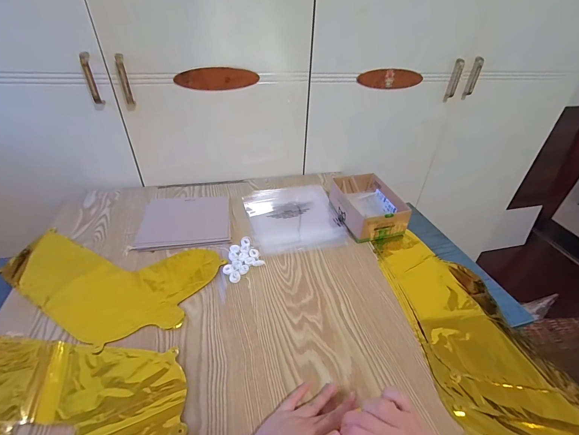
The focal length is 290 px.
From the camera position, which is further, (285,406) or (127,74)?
(127,74)

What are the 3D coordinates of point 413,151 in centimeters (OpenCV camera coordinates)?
(46.6, -24.7, 107.6)

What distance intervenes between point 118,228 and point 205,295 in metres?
0.303

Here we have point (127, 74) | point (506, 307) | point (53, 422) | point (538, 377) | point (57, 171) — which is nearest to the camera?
point (53, 422)

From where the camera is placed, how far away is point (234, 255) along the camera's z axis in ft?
1.971

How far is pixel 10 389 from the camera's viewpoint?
39.1 centimetres

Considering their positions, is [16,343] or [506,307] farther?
[506,307]

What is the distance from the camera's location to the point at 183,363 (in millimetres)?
424

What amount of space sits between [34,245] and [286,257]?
541 mm

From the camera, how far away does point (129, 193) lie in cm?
79.0

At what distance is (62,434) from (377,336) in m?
0.438

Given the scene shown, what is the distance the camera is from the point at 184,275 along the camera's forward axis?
558mm

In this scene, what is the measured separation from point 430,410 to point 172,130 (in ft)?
2.639

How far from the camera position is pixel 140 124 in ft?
2.398

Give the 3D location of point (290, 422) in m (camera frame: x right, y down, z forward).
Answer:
(0.002, 0.241, 0.337)

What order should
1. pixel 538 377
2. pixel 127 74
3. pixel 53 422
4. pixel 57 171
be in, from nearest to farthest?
pixel 53 422 → pixel 538 377 → pixel 127 74 → pixel 57 171

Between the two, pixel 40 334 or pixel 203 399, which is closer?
pixel 203 399

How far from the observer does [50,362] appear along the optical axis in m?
0.419

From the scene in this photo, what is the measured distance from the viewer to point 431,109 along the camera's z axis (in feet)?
3.119

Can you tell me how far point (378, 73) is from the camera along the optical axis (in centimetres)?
79.4

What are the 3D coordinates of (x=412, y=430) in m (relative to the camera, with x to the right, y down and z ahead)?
(0.125, 0.216, 0.289)

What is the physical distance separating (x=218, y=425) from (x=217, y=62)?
28.81 inches

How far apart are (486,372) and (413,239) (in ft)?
1.000
